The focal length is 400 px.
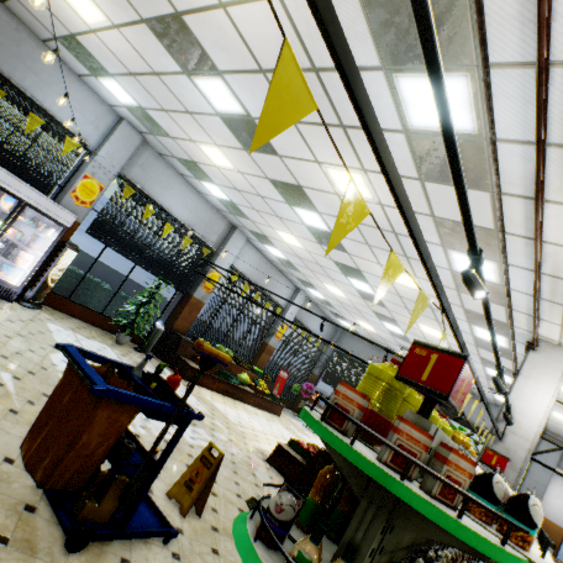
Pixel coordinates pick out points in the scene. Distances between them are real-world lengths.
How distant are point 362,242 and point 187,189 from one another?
6.08 meters

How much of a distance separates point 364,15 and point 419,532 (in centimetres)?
384

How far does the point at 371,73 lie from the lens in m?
4.02

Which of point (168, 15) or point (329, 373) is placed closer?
point (168, 15)

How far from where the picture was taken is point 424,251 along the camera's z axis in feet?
6.69

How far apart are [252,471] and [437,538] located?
6.51m

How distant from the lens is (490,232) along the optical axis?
5.49 m

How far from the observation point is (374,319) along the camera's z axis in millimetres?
14692

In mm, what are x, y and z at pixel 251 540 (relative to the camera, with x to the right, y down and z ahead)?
(-135, 1126, 1780)

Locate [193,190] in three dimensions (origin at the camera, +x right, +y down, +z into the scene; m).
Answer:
(-2.75, -2.84, 12.06)

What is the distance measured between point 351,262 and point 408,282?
5.17ft

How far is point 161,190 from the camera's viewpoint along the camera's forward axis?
11.3 meters

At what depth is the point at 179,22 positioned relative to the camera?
496 cm

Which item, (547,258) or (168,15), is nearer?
(168,15)

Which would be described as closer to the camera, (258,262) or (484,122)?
(484,122)

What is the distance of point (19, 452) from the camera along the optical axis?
3809 mm

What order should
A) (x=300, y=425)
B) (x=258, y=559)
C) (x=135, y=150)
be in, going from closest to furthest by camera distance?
(x=258, y=559) < (x=135, y=150) < (x=300, y=425)

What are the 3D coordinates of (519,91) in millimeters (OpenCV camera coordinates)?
(2015, -1618, 3334)

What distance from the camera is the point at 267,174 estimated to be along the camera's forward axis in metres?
7.93

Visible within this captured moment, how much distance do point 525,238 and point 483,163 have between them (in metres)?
1.47

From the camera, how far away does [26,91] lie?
807cm

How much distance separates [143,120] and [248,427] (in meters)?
8.29

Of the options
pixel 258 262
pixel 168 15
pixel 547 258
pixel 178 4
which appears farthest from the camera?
pixel 258 262
